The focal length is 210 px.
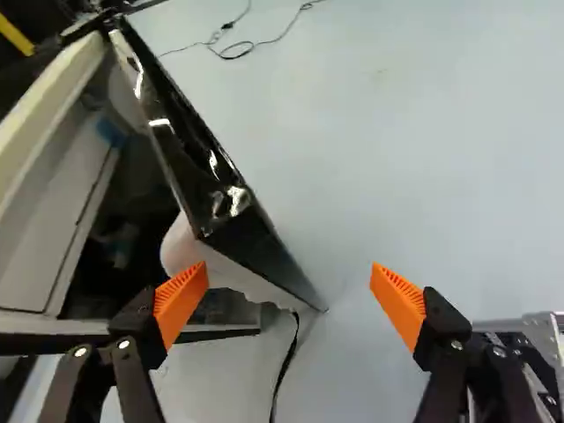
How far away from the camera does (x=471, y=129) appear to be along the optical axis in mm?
1036

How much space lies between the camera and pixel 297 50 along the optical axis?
1660mm

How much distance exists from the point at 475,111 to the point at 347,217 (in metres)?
0.916

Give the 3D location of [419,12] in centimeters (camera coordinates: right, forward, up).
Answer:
(100.5, 158.6, 162.7)

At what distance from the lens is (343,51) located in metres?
1.537

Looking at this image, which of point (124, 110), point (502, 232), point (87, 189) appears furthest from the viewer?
point (502, 232)

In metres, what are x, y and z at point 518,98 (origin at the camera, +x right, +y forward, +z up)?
(1.214, 1.070, 0.652)

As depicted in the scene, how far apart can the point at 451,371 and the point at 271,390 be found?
82.0cm

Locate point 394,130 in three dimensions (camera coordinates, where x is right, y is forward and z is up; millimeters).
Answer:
(557, 1123, 481)

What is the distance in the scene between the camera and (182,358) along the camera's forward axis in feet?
2.663

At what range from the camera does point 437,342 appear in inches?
4.27

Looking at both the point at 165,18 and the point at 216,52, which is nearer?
the point at 216,52

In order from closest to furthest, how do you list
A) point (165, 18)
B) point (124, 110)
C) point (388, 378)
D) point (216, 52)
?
point (124, 110) < point (388, 378) < point (216, 52) < point (165, 18)

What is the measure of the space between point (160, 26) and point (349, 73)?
273.0 cm

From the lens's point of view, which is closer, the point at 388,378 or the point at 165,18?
the point at 388,378

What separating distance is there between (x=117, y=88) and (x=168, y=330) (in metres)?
0.474

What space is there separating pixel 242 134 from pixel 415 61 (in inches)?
47.86

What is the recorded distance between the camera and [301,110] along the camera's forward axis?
132.9 cm

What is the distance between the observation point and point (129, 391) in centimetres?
8.2

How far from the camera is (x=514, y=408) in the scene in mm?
75

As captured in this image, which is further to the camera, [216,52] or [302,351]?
[216,52]

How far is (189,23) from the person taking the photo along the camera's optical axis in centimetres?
239.9

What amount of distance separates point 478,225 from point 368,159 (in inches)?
21.31
